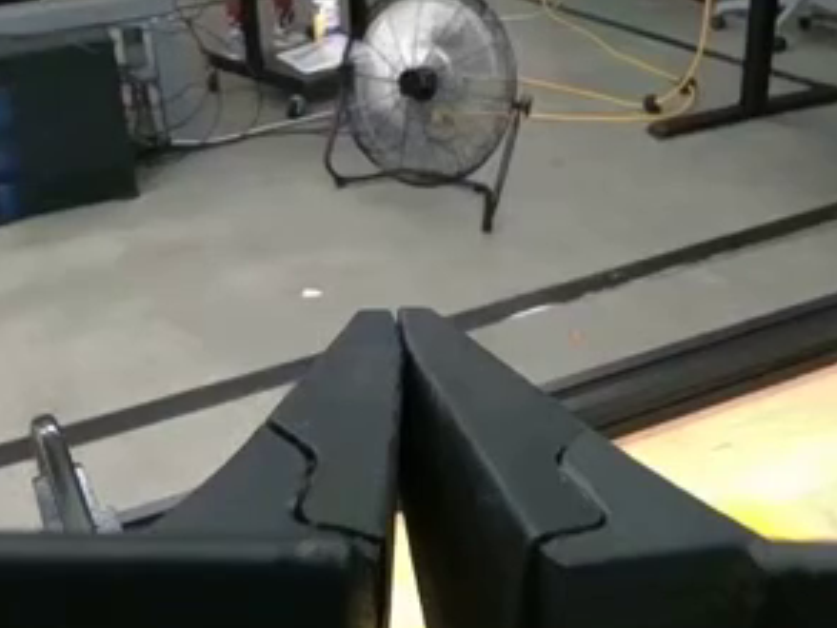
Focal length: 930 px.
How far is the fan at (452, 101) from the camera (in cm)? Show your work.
Physical span ≈ 48.2 cm
Edges: (344, 69), (519, 121)
Span in the image = √((519 - 344)² + (121 - 69)²) = 183 px
Depth = focal length · physical span / span in the image = 930 · 48.2 / 183 = 245.0 cm
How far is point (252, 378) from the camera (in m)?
1.812
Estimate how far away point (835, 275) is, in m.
1.964
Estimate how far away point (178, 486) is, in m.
1.541
